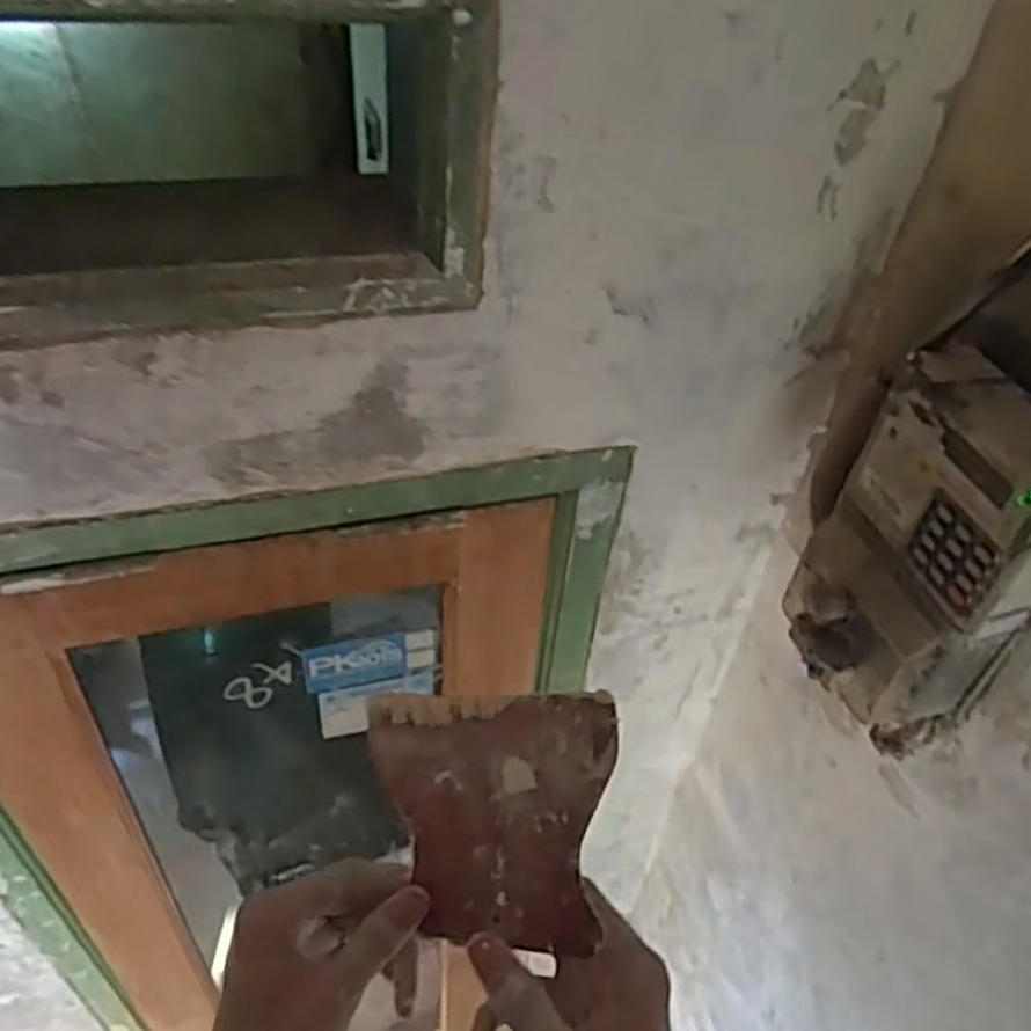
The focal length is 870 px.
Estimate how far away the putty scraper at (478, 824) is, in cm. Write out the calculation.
Edge pixels: (521, 695), (521, 951)
Physical size ≈ 10.9 cm
Apparent size = 951 − 695 = 256 px
Distance from the camera = focal length × physical size / apparent size = 870 × 10.9 / 256 = 37.0 cm
